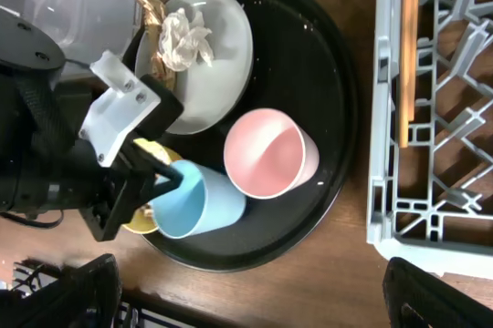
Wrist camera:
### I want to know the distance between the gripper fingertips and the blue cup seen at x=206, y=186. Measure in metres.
Estimated at 0.200 metres.

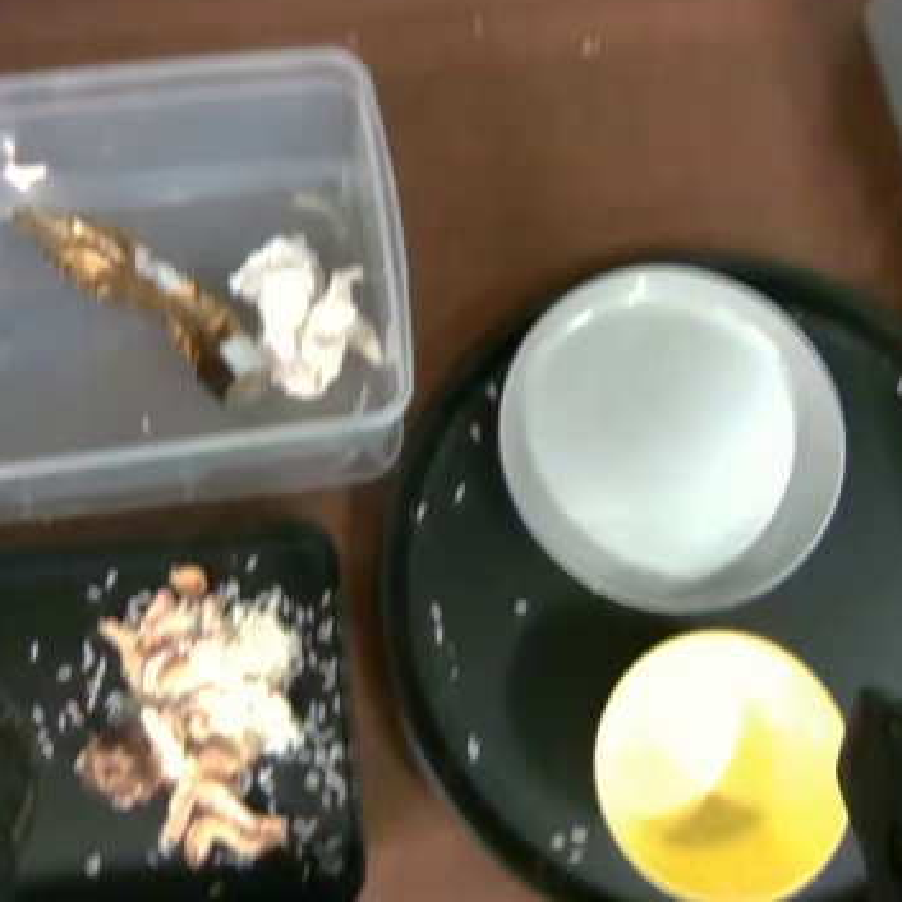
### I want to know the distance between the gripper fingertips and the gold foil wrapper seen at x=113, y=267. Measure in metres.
Estimated at 0.409 metres.

